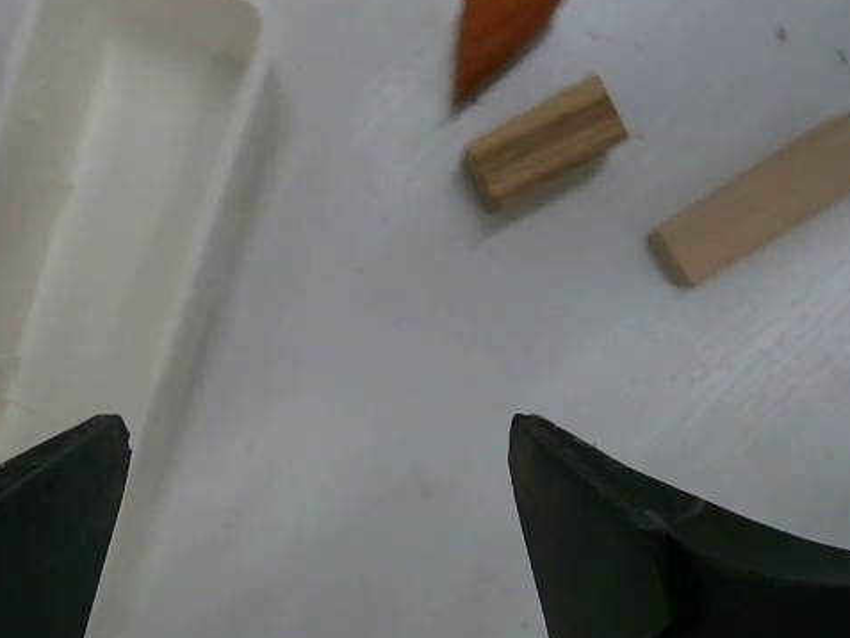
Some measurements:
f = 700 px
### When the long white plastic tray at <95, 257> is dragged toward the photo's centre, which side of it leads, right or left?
right

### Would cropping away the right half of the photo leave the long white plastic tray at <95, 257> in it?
yes

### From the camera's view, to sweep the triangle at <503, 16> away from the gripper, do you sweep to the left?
no

